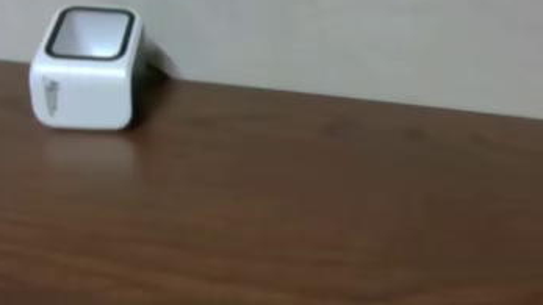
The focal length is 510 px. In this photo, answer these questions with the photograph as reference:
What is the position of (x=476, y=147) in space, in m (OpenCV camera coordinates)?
(0.215, -0.005, 0.508)

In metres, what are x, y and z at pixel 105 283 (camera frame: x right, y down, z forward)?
(-0.102, 0.083, 0.331)

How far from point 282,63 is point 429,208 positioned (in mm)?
262

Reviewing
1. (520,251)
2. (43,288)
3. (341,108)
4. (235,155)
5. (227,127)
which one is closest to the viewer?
(43,288)

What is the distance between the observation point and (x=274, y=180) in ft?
1.439

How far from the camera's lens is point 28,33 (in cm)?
61.9

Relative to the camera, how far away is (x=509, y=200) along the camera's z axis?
0.424m

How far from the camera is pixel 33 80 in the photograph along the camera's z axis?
1.560ft

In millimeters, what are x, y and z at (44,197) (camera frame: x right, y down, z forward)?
(-170, 35, 409)

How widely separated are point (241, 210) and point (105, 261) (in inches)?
4.12

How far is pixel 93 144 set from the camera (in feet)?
1.571

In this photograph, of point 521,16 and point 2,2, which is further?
point 2,2

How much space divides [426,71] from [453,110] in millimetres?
59

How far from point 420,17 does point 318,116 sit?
0.507 ft

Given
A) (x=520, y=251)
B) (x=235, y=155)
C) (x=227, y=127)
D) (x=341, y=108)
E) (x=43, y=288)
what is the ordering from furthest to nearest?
(x=341, y=108) > (x=227, y=127) > (x=235, y=155) > (x=520, y=251) > (x=43, y=288)

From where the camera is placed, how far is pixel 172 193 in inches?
16.53

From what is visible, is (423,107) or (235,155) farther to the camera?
(423,107)

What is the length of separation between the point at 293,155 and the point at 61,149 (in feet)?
0.666

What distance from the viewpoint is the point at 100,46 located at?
1.631ft

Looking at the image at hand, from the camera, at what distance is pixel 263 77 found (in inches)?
23.75

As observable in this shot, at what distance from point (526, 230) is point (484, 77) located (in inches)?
9.23

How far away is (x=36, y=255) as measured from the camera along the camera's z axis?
35.3 cm

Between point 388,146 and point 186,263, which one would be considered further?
point 388,146
